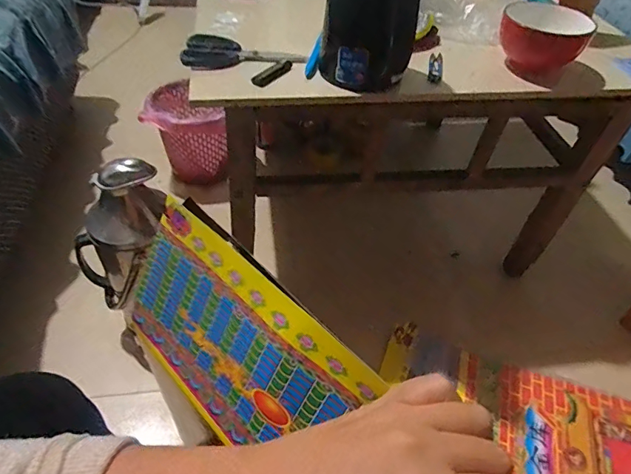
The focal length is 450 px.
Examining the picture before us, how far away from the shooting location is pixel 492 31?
779 millimetres

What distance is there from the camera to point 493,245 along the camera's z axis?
3.530 feet

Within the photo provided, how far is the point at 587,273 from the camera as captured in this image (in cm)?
110.6

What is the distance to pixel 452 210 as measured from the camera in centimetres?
104.4

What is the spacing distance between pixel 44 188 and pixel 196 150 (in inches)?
16.44

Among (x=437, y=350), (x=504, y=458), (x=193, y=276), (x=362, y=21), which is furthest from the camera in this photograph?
(x=437, y=350)

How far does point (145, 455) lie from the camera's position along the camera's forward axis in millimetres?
232

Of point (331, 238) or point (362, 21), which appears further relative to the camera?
point (331, 238)

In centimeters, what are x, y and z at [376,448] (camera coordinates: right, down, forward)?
(2.7, 9.4, 19.8)

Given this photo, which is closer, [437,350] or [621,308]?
[437,350]

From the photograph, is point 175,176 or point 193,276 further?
point 175,176

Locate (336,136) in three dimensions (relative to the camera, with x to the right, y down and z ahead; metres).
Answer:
(0.069, -0.323, 1.438)

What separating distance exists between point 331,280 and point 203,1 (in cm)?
63.7

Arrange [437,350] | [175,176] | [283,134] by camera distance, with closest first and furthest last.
[437,350]
[175,176]
[283,134]

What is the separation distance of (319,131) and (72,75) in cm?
75.8

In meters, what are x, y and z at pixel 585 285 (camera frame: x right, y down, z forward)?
(0.646, 0.117, 1.074)

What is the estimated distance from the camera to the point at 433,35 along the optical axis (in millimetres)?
765

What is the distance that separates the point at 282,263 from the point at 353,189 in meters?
0.285

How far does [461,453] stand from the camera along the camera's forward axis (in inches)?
7.76

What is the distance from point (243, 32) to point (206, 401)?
0.843 metres

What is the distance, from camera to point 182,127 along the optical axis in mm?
1125

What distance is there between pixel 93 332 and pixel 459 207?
850 millimetres

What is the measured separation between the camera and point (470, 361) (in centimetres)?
96.3
